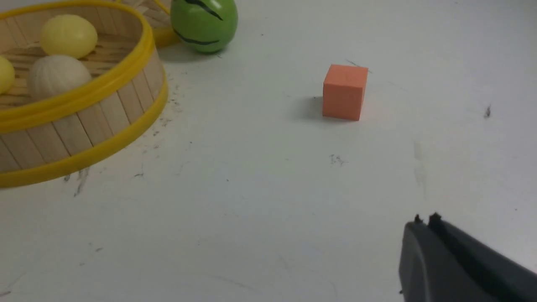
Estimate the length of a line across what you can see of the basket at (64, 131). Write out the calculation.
Real size ≈ 14.9 cm
Edge pixels: (6, 93), (167, 93)
Apparent size = 167 - 6 = 161 px
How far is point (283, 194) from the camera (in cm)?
29.3
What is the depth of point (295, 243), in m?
0.261
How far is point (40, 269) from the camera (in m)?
0.261
